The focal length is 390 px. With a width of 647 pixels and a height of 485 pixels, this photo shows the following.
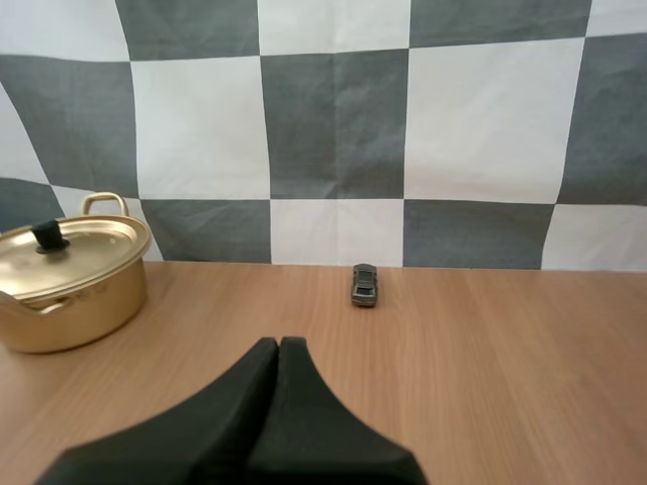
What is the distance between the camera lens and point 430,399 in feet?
0.947

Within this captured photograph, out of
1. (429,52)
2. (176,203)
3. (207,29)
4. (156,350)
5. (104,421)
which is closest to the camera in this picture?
(104,421)

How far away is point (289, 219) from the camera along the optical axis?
1.544ft

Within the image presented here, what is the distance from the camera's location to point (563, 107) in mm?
377

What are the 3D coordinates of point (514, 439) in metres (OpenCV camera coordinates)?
(0.125, 0.128, 0.257)

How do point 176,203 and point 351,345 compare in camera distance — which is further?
point 176,203

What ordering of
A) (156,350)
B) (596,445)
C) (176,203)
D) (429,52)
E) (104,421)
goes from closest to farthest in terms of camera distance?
1. (596,445)
2. (104,421)
3. (156,350)
4. (429,52)
5. (176,203)

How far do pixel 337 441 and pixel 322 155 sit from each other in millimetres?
409

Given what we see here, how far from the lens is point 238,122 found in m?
0.446

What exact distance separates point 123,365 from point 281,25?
0.363 metres

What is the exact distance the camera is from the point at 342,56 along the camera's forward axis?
1.340 feet

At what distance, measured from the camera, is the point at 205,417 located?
0.218 ft

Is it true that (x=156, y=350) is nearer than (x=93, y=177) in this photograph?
Yes

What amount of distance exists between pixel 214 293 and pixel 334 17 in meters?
0.314

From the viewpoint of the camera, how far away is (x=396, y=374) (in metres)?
0.312

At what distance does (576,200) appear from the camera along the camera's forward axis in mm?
404

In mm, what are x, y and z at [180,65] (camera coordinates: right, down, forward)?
(-162, -203, 434)

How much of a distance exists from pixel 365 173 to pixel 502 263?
19.0 centimetres

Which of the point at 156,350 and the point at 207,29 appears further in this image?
the point at 207,29

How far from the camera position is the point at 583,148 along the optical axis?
1.260ft

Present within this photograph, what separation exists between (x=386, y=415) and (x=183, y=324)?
8.36 inches

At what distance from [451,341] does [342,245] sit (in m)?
0.176

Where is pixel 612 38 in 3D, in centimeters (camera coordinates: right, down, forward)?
(25.9, -18.8, 35.1)
